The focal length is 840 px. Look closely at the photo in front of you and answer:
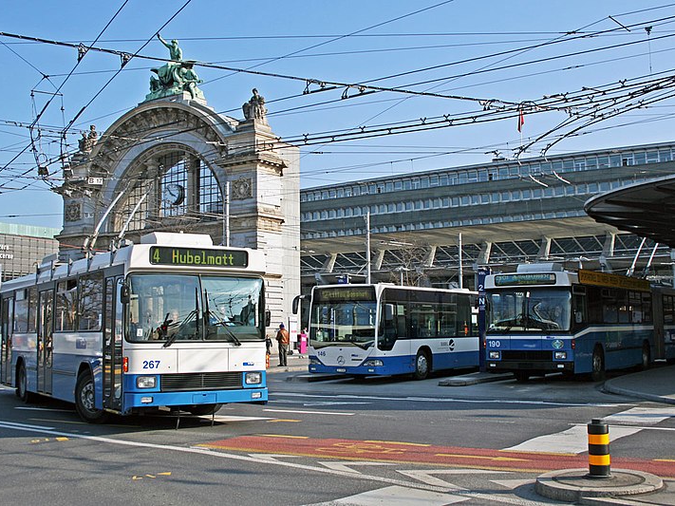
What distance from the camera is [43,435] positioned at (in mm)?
12901

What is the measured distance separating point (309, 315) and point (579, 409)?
34.1 feet

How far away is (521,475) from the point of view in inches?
362

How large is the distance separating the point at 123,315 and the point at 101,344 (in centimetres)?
109

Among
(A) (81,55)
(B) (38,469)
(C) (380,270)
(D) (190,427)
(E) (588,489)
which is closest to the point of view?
(E) (588,489)

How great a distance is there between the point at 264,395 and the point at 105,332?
2.72 metres

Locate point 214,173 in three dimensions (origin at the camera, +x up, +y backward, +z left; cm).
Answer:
(529, -5579, 819)

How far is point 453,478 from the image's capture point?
9015 mm

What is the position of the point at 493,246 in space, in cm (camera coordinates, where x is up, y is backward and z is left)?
(63, -7993, -1480)

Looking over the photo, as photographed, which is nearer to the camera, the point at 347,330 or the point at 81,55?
the point at 81,55

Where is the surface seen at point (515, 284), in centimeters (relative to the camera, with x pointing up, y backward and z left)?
(-82, -2190, -465)

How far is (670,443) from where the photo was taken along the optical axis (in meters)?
11.5

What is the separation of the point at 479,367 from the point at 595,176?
45.1 meters

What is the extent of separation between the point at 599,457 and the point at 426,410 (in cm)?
825

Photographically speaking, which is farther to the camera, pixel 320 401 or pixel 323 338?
pixel 323 338

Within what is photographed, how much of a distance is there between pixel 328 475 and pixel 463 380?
14.1 meters

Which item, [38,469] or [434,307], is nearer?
[38,469]

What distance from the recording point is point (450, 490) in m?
8.41

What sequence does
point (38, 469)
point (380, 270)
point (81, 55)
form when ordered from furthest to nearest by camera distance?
1. point (380, 270)
2. point (81, 55)
3. point (38, 469)

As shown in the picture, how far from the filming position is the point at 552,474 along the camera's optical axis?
333 inches

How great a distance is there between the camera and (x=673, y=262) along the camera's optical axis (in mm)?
61580

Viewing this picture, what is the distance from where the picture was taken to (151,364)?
41.4 ft

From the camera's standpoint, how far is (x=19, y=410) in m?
17.0
